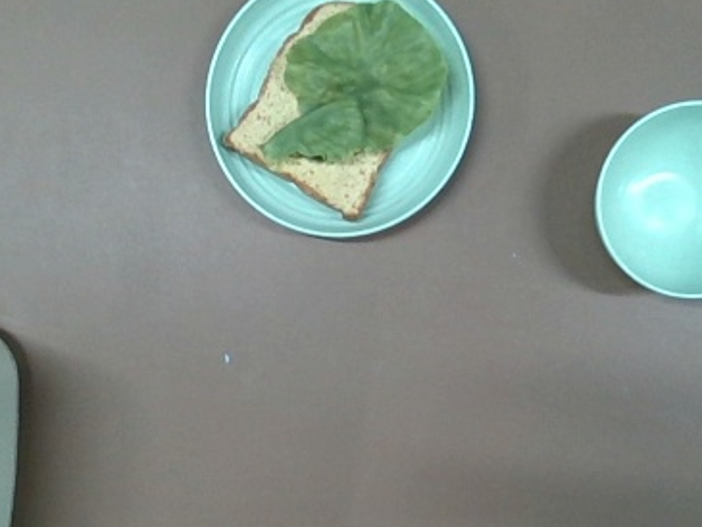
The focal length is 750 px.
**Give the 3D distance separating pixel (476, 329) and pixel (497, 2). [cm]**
Going straight from pixel (476, 329) to pixel (497, 2) covers 24.7 cm.

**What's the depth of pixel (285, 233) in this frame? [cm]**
In this image, the depth of pixel (285, 233) is roughly 58.8 cm.

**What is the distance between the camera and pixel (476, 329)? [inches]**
Relative to the camera, pixel (476, 329) sits at a depth of 22.8 in.

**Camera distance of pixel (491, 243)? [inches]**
From where the picture was taken, pixel (491, 243) is about 22.9 in away.

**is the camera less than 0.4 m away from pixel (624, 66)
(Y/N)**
N

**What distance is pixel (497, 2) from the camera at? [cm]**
The distance between the lens and pixel (497, 2) is 58.9 cm.

